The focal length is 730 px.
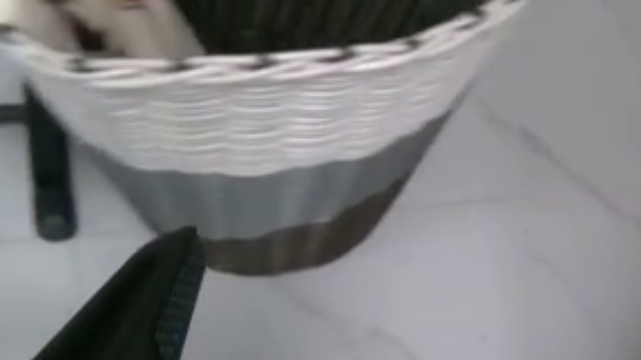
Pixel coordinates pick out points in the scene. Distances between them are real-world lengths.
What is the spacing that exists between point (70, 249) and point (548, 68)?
65.6 cm

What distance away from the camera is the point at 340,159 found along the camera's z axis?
0.51 meters

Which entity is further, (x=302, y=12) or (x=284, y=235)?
(x=302, y=12)

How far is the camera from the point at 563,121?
38.00 inches

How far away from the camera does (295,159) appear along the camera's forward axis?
48.4cm

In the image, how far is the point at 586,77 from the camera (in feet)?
3.30

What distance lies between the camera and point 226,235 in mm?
620

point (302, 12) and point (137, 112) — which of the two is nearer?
point (137, 112)

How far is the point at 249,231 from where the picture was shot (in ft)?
2.00

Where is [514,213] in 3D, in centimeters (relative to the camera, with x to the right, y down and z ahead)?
(24.5, 4.1, 88.6)

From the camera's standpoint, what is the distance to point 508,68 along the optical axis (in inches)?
38.48

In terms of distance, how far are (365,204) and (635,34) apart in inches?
25.81

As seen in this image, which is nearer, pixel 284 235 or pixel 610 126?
pixel 284 235

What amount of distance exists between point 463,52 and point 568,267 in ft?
1.78

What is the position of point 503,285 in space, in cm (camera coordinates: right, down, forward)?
(22.1, 12.5, 84.2)

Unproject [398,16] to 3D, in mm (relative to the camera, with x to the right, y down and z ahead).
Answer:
(93, -187, 850)

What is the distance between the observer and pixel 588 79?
100.6cm

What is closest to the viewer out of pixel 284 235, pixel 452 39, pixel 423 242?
pixel 452 39

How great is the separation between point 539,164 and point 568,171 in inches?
1.72

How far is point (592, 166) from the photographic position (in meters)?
0.95

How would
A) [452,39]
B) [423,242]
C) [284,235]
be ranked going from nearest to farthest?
[452,39] → [284,235] → [423,242]

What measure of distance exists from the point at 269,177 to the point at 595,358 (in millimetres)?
541

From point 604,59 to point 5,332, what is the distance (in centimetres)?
84.2
